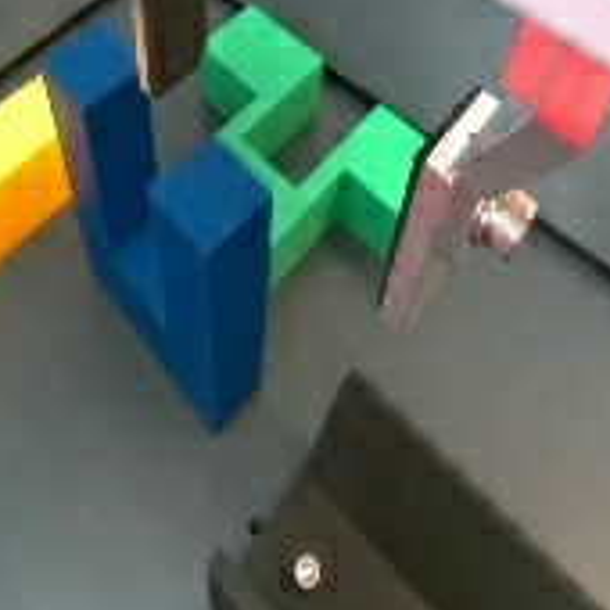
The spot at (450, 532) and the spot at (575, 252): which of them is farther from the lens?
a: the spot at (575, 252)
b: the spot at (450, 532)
a
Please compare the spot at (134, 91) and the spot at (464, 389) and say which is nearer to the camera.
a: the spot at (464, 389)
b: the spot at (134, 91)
b
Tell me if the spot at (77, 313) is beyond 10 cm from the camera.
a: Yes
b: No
a
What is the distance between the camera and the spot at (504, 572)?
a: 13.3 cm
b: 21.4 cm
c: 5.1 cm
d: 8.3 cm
b
